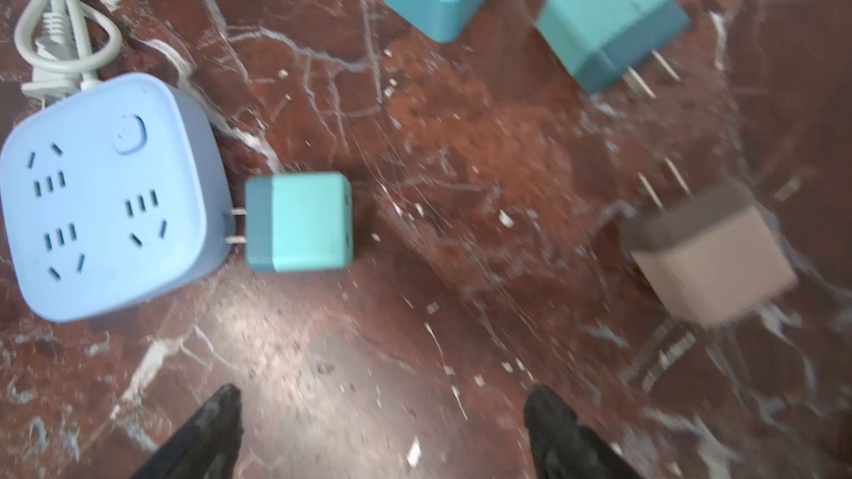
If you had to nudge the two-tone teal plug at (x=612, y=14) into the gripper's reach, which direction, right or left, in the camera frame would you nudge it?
Left
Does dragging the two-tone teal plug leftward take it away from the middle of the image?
No
